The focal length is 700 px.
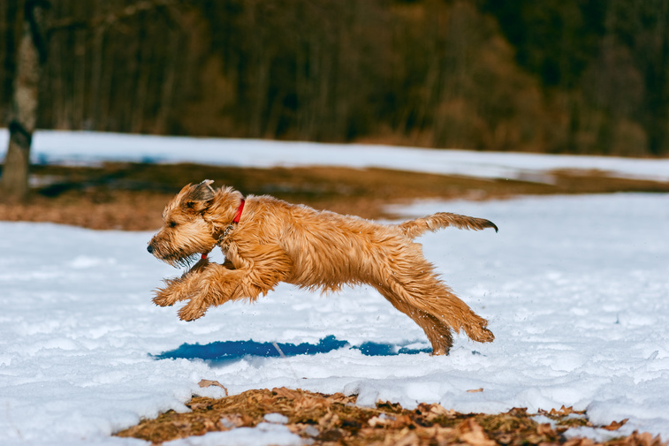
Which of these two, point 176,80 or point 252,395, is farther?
point 176,80

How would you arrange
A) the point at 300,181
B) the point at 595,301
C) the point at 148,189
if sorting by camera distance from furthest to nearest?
the point at 300,181 > the point at 148,189 > the point at 595,301

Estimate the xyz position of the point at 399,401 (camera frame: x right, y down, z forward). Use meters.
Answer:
(0.40, 1.09, 4.26)

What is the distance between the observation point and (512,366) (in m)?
5.13

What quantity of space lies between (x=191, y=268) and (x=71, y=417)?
69.8 inches

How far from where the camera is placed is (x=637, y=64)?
50.6 meters

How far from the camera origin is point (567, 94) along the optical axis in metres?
50.7

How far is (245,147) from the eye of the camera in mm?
34498

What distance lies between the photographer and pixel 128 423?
154 inches

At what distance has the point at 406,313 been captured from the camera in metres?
5.65

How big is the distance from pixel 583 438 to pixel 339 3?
40300 millimetres

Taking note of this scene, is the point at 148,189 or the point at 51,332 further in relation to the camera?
the point at 148,189

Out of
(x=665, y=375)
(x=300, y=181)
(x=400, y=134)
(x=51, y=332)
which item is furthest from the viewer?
(x=400, y=134)

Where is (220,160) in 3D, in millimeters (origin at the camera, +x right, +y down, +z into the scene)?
(-4256, -2343, 26108)

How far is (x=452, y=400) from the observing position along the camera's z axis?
13.9ft

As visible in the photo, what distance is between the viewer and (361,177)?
23.9 m

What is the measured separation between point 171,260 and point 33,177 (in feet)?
47.8

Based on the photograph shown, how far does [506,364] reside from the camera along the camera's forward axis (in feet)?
17.1

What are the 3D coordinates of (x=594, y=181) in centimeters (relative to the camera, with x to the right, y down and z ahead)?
(1016, -163, 2736)

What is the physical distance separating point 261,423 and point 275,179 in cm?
1789

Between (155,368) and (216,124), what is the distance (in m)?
40.3

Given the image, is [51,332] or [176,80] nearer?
[51,332]

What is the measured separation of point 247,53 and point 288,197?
3074 cm
